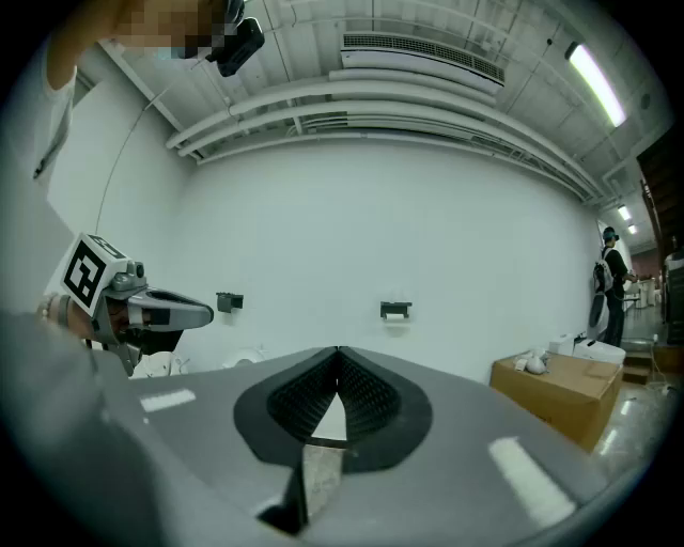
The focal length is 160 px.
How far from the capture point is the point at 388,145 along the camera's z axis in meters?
1.202

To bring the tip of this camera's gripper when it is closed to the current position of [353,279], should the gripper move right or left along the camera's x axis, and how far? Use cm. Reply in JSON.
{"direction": "right", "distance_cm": 7.8}

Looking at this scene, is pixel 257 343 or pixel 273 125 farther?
pixel 273 125

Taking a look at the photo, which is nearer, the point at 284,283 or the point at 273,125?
the point at 284,283

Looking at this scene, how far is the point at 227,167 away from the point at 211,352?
1847mm

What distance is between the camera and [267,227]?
116.6 cm

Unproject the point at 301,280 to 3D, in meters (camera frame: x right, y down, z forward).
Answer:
(-0.269, 0.072, 1.063)

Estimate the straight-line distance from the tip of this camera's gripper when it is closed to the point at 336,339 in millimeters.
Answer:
949

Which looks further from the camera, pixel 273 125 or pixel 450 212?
pixel 273 125

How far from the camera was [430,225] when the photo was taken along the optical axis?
1.051 m

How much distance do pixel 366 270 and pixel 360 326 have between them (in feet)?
1.162

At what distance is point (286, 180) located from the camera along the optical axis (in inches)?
48.43

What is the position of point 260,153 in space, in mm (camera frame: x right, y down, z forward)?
(-840, -1197, 1344)

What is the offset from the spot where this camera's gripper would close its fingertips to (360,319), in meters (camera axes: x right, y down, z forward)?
(0.123, 0.262, 0.873)

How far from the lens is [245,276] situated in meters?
1.117

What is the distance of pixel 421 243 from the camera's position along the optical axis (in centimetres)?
103.6

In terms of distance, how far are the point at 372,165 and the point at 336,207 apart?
50.2 cm

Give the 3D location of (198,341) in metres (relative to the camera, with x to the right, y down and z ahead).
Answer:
(-1.259, 0.628, 1.069)

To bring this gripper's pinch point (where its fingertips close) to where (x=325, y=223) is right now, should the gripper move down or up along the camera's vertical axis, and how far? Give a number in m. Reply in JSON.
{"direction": "up", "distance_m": 0.378}

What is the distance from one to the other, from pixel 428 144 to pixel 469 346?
1.712 m

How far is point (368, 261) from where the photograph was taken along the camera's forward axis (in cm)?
104.2

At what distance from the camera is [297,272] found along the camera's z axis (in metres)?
1.075

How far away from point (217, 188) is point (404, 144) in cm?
188.0

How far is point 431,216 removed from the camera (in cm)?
106.2

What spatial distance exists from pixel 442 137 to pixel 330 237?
4.754ft
